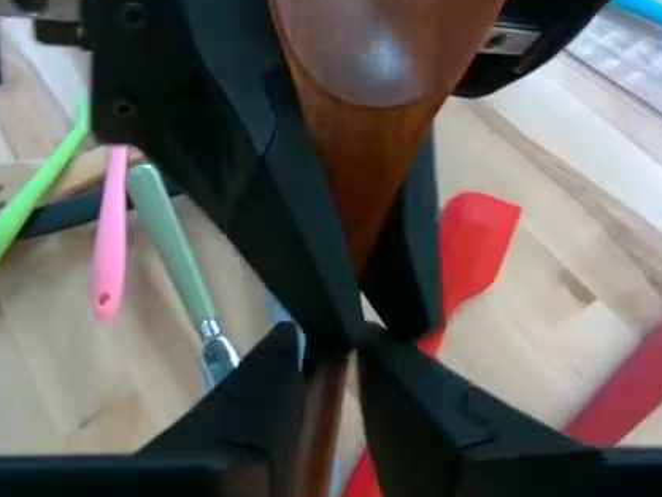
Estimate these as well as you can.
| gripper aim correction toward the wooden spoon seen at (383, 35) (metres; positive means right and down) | (0.00, -0.06) |
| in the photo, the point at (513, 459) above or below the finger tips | below |
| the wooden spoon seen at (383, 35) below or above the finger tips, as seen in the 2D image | above |
